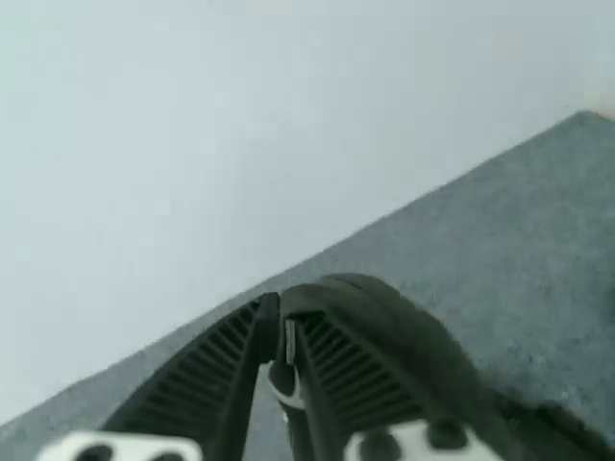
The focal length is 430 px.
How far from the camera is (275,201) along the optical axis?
0.521 metres

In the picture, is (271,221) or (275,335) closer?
(275,335)

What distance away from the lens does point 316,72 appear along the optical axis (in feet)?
1.525

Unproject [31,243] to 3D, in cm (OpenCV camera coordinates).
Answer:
(-26.1, 1.2, 41.4)

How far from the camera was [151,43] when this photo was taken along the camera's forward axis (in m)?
0.379

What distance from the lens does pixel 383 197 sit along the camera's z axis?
60.1cm

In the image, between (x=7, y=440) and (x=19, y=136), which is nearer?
(x=19, y=136)

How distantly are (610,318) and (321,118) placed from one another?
1.188ft

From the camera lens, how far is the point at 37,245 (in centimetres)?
41.8

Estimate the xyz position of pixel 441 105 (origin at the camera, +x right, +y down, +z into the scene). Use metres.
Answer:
(0.177, -0.165, 0.569)

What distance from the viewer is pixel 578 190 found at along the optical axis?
1.866 ft

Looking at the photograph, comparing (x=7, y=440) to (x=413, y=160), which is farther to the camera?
(x=413, y=160)

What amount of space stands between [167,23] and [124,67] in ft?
0.176

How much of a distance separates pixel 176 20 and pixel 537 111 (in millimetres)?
542

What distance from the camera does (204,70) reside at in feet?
1.346

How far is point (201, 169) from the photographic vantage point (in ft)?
1.502

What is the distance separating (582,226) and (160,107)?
49.6cm

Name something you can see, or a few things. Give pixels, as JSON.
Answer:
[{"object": "dark shirt", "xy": [404, 347]}]
